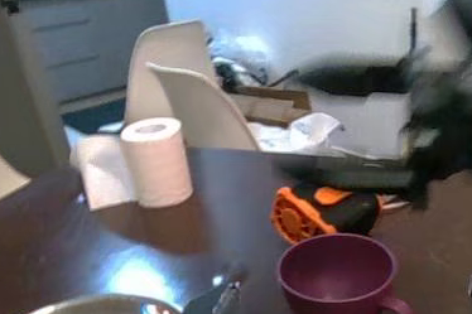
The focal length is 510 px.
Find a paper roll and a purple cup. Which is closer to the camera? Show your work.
Paper roll: pixel (154, 149), depth ~ 63.3 cm
Purple cup: pixel (336, 278), depth ~ 46.5 cm
Depths: 46.5 < 63.3
Closer: purple cup
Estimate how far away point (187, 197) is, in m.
0.69
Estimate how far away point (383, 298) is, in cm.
39.4
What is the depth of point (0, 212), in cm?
70.4
